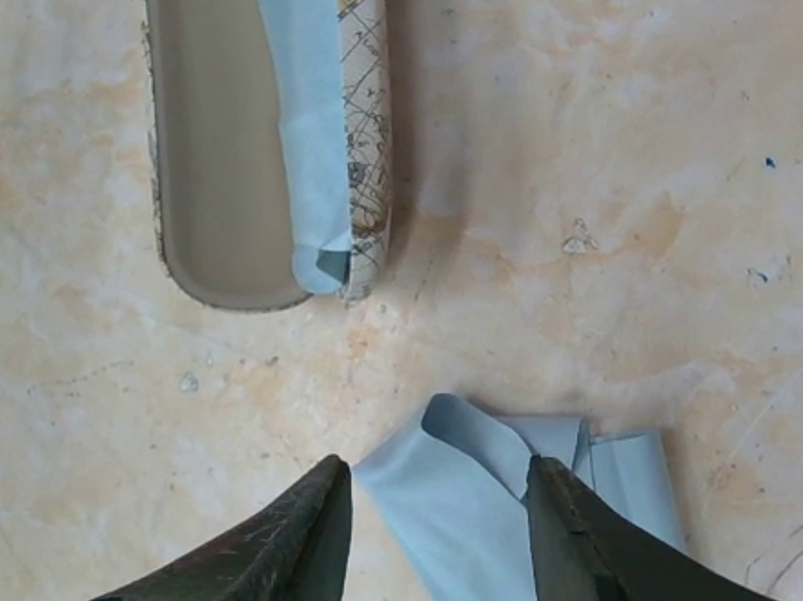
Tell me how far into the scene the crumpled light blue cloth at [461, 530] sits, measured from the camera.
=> roughly 9.2in
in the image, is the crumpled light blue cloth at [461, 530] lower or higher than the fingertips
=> lower
